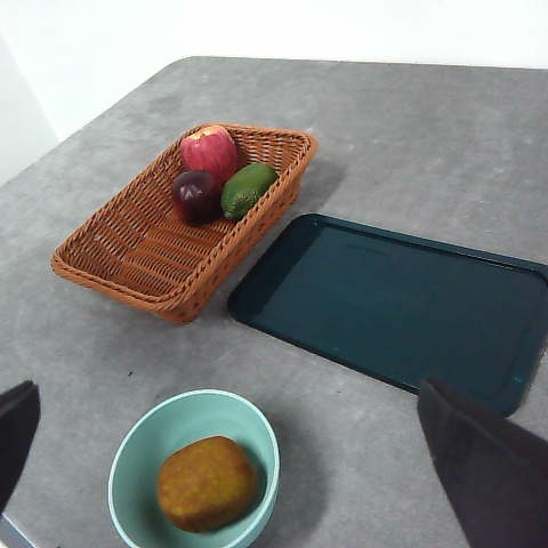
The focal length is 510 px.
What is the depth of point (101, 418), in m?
0.46
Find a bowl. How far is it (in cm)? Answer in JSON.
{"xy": [140, 458], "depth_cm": 37.5}
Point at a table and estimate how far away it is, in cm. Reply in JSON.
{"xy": [26, 321], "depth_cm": 58.3}
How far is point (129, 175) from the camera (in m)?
0.76
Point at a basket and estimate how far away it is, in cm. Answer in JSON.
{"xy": [152, 252], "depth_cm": 59.8}
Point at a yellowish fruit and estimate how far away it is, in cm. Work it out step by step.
Position in the image: (209, 483)
Edge pixels: (162, 510), (249, 461)
Apparent size = sqrt((249 - 162)^2 + (510 - 461)^2) = 100 px
Physical size ≈ 6.6 cm
Distance = focal length * physical size / apparent size = 510 * 6.6 / 100 = 33.7 cm
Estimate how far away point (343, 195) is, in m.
0.60
